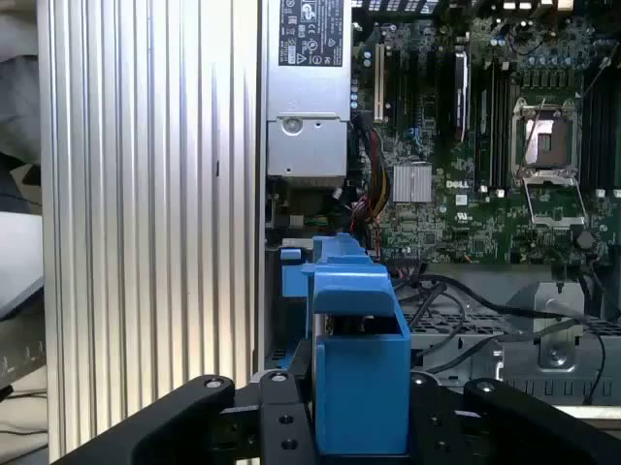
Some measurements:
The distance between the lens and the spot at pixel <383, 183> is 38.0 cm.
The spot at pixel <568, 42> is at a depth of 43.7 cm.
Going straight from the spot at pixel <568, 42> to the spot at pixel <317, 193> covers 33.7 cm.
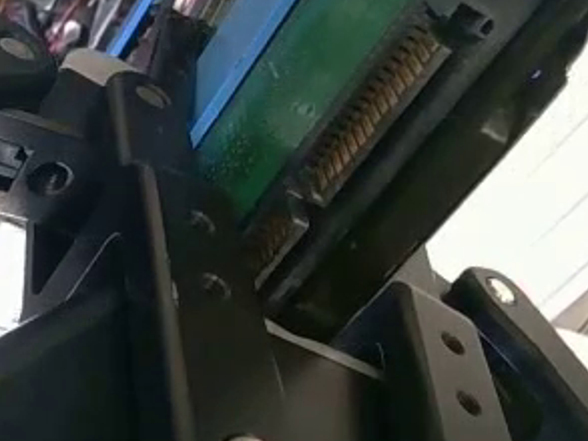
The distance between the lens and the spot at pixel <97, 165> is 10.7 cm.
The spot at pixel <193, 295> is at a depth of 8.3 cm.
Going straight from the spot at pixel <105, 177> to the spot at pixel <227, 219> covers 1.9 cm.
